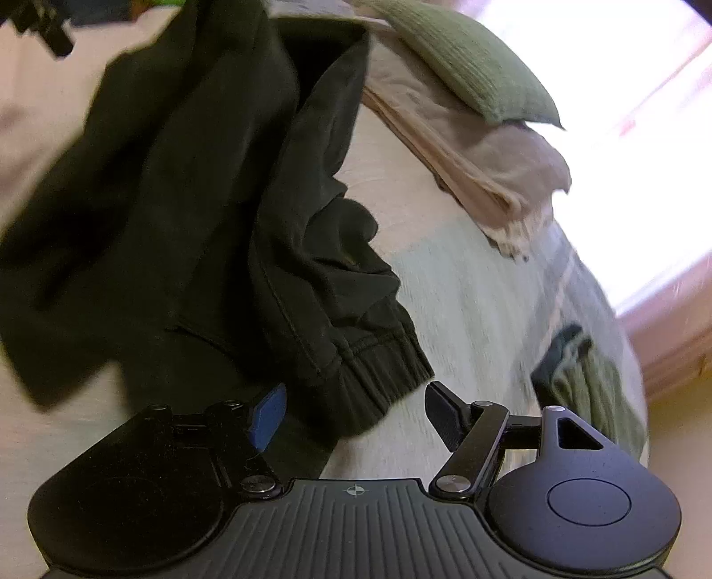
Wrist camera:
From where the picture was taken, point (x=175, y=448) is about 63 mm away.
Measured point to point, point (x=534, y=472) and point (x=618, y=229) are 1592 mm apart.
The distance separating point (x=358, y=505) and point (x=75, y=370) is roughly 164 mm.
